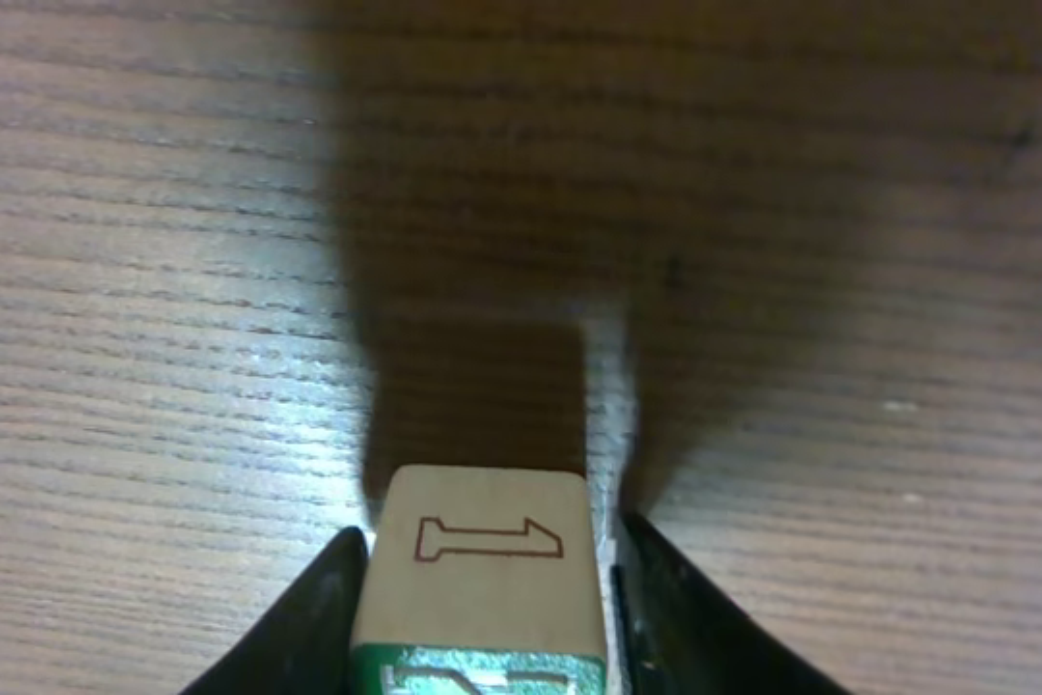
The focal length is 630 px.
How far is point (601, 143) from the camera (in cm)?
7.1
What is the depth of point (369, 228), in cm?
7.8
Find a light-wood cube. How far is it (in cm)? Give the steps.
Position in the image: (479, 609)
Edges: (365, 580), (597, 580)
Apparent size = 597 − 365 = 232 px
Actual size ≈ 3.0 cm
Distance = focal length × actual size ÷ apparent size = 630 × 3.0 ÷ 232 = 8.1 cm
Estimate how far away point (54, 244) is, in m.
0.082
